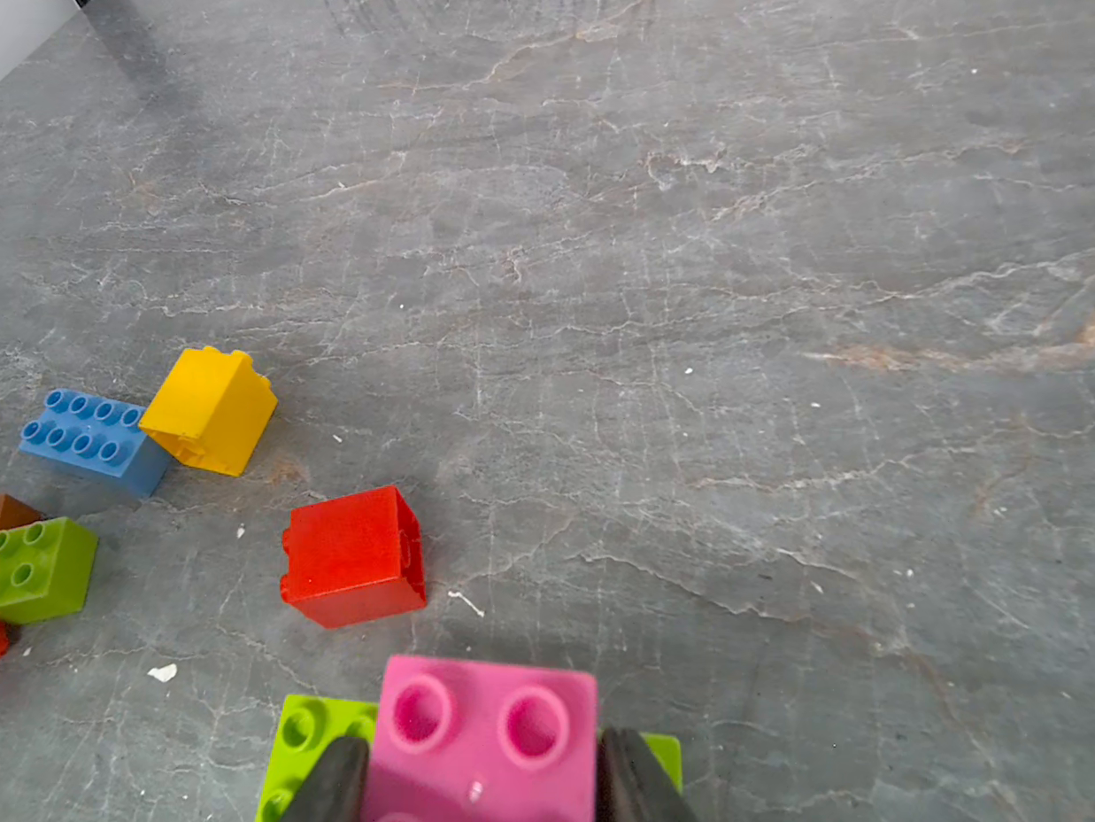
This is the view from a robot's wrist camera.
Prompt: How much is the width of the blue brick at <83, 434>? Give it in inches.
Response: approximately 1.3 inches

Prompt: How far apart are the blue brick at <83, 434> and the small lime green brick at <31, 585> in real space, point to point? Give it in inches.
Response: approximately 2.4 inches

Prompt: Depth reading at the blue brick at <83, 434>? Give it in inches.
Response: approximately 10.1 inches

